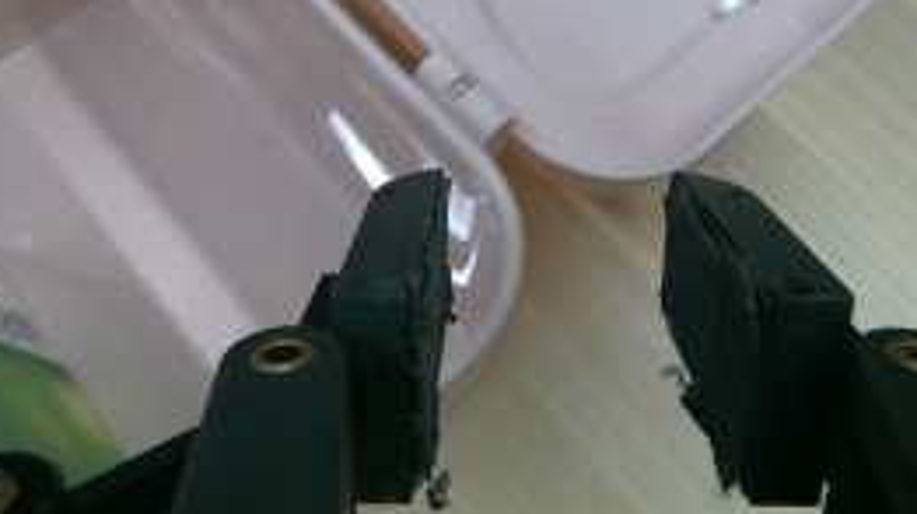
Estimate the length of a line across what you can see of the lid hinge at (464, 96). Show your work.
Real size ≈ 2.1 cm
Edge pixels: (427, 59), (506, 138)
Size in the image = √((506 - 427)² + (138 - 59)²) = 112 px
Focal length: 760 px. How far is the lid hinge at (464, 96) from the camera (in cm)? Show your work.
Distance from the camera = focal length × real size / size in the image = 760 × 2.1 / 112 = 14.2 cm
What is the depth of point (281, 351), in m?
0.072
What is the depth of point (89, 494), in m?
0.063
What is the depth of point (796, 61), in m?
0.166
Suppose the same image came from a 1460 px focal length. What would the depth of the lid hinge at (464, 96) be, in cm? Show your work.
Distance from the camera = focal length × real size / size in the image = 1460 × 2.1 / 112 = 27.4 cm
